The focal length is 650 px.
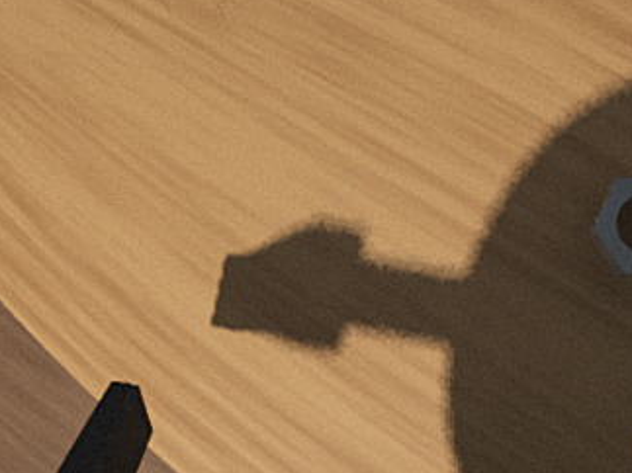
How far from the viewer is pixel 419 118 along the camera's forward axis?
147mm

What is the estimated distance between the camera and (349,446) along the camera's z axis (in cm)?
14.2

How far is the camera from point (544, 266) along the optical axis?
0.437 feet

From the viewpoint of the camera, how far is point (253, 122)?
0.525 ft

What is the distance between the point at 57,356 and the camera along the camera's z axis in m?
0.171

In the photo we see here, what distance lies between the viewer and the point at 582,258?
13.1 centimetres

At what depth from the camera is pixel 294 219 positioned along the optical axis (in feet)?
0.502
